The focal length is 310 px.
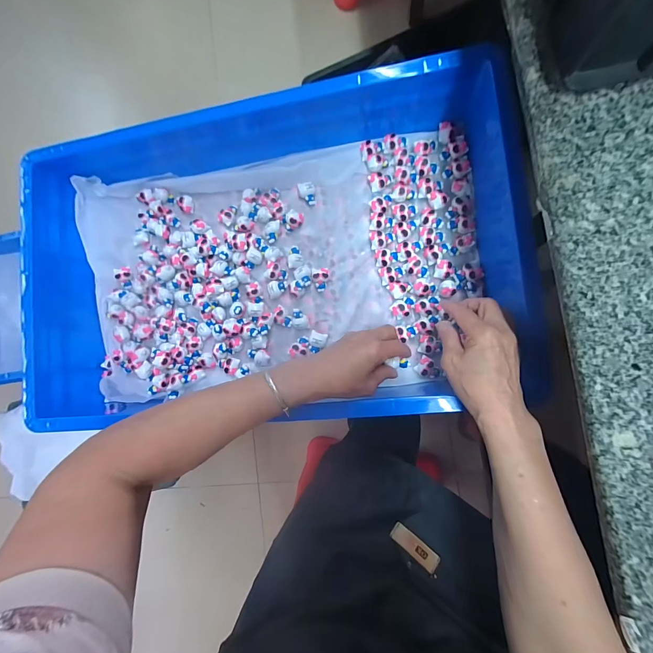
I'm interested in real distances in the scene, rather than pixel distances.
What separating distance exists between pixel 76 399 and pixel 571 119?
26.50 inches

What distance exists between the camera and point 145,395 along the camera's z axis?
0.458 meters

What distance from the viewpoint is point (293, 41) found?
113.8 centimetres

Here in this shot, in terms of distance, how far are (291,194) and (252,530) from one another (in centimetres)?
99.0

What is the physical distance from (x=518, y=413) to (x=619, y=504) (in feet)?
0.273

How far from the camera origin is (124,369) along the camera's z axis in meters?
0.507

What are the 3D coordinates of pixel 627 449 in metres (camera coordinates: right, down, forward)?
(0.205, 0.085, 0.215)

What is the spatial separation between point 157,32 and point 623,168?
1.888 meters

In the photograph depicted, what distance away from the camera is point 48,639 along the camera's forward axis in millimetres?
152

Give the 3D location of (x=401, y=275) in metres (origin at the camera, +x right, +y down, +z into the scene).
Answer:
(0.106, -0.072, 0.447)

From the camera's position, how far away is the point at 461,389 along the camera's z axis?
302mm

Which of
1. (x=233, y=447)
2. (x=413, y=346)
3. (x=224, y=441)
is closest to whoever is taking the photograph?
(x=224, y=441)

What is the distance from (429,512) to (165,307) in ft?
1.564

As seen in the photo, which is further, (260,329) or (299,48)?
(299,48)

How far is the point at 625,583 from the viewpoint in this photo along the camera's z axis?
211mm

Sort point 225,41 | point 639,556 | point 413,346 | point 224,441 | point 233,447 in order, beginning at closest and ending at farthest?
point 639,556 → point 224,441 → point 413,346 → point 233,447 → point 225,41

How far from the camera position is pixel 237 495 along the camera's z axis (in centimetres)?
99.1

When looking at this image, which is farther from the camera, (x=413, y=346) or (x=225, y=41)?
(x=225, y=41)

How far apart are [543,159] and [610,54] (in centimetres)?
6.9

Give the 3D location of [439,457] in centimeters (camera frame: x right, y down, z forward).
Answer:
(32.8, 38.3, 90.9)

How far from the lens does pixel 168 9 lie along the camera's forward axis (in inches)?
51.37

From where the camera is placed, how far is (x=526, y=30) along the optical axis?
24.6cm

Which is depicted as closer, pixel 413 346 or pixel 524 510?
pixel 524 510
